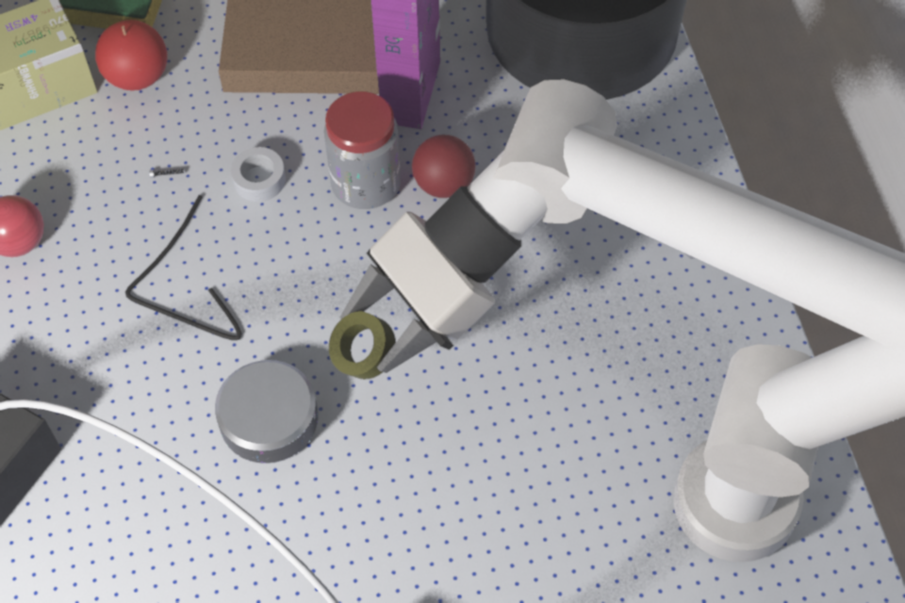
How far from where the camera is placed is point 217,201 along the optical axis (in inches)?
54.76

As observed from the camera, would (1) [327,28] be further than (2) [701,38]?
No

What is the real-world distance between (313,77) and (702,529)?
57.6 cm

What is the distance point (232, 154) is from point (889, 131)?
0.644m

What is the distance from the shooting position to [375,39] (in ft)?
4.354

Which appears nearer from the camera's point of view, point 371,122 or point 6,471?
point 6,471

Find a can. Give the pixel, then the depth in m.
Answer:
[267, 411], 1.241 m

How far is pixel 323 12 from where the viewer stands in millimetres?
1462

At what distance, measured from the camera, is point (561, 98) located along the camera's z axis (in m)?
1.159

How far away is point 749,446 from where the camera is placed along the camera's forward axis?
104.5 cm

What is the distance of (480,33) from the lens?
1.491 metres

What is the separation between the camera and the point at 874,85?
147.3 centimetres

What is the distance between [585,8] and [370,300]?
451 millimetres

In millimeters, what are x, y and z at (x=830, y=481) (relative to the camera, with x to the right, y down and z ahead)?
(318, 152, 1243)

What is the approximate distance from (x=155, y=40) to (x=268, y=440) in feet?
1.431

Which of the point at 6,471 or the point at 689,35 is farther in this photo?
the point at 689,35

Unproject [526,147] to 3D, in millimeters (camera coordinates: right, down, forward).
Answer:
(57, -119, 1140)

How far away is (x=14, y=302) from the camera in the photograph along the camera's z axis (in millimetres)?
1337
